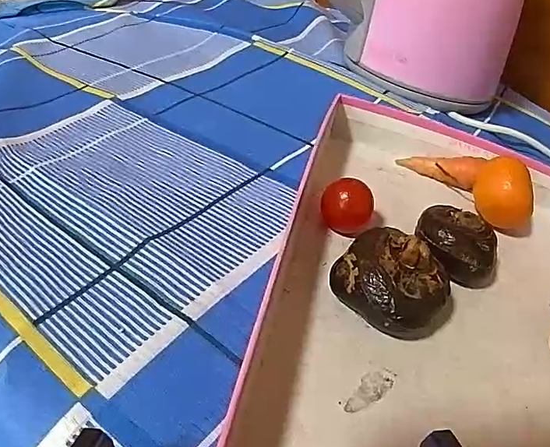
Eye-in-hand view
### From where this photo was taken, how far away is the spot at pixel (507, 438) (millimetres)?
about 154 millimeters

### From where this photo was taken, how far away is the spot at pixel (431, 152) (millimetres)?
about 293 millimeters

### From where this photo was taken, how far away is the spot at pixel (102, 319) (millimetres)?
about 170 millimeters

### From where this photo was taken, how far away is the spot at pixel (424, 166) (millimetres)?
about 287 millimeters

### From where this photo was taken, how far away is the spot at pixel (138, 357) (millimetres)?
about 160 millimeters

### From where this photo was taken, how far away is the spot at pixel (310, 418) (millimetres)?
about 150 millimeters

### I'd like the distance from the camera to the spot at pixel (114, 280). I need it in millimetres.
about 186 millimeters

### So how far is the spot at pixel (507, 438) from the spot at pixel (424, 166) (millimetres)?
about 177 millimeters

